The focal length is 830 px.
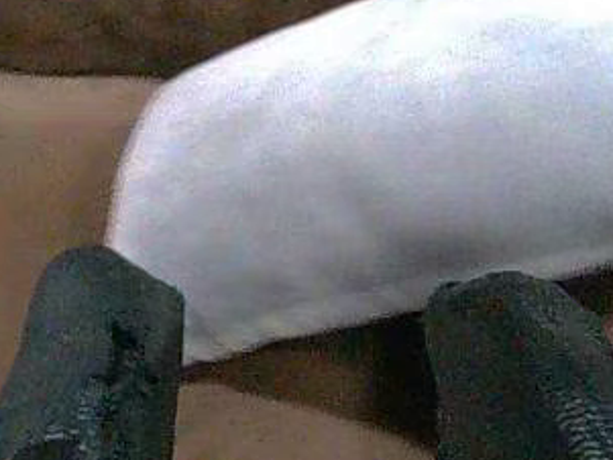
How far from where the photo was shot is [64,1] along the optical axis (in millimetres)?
754

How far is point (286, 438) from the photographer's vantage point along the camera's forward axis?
55.0 cm

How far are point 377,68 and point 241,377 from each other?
0.761 feet

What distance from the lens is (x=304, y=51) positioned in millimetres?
526

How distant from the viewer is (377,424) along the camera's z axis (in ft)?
1.911

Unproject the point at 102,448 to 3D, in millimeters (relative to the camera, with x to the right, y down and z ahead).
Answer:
(-16, 17, 63)

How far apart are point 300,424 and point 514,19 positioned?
29.1 cm

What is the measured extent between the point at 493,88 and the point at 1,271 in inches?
14.33

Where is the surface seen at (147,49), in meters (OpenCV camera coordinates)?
(-0.157, -0.178, 0.806)

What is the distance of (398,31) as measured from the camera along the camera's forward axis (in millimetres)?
490

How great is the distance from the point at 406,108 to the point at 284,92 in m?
0.087

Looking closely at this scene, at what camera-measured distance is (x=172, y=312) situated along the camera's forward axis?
9.0 centimetres

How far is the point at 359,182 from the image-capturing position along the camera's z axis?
0.465 m

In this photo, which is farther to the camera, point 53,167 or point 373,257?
point 53,167

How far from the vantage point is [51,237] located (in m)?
0.614

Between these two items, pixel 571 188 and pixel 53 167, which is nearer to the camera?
pixel 571 188

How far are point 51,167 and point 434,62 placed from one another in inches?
13.84

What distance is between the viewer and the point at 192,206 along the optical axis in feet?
1.702

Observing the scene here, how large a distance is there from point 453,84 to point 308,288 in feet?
0.471

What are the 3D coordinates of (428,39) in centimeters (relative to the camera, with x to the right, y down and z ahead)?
(6.9, -10.8, 47.3)

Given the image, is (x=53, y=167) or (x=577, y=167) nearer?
(x=577, y=167)
